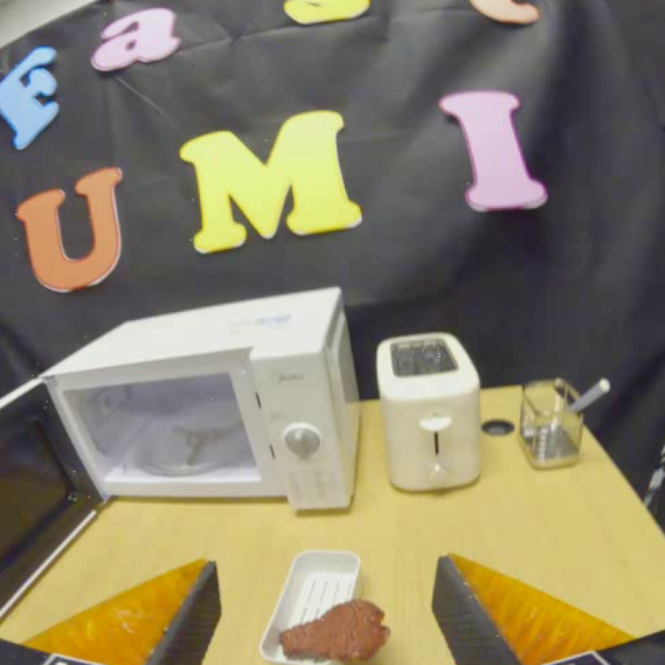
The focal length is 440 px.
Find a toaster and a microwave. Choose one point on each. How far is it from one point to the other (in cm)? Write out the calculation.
Toaster: pixel (430, 382), depth: about 53.8 cm
Microwave: pixel (199, 407), depth: about 79.0 cm
Offset across the image: about 35.8 cm
Depth offset = 79.0 - 53.8 = 25.2 cm
Total distance = sqrt(offset across the image^2 + depth offset^2) = sqrt(35.8^2 + 25.2^2) = 43.8 cm
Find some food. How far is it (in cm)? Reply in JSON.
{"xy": [344, 635], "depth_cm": 30.1}
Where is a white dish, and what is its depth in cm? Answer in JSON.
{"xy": [320, 587], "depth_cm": 42.5}
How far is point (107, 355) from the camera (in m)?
0.592
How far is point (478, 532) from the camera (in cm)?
47.9
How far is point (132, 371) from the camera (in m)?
0.532
